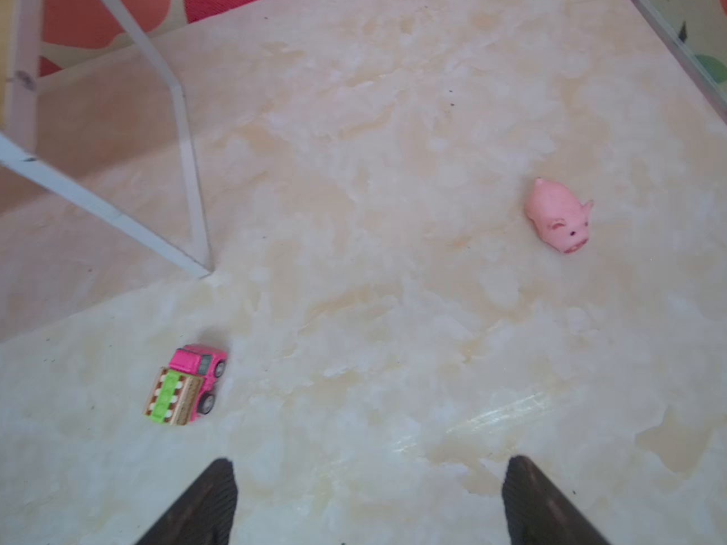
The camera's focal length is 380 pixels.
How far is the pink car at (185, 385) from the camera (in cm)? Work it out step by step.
Actual size ≈ 3.8 cm
Edges: (159, 376), (214, 395)
Size in the image = √((214 − 159)² + (395 − 376)²) = 58 px
Depth = focal length × actual size / size in the image = 380 × 3.8 / 58 = 24.9 cm
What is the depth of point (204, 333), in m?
0.284
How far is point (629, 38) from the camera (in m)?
0.319
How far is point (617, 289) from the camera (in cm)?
25.1
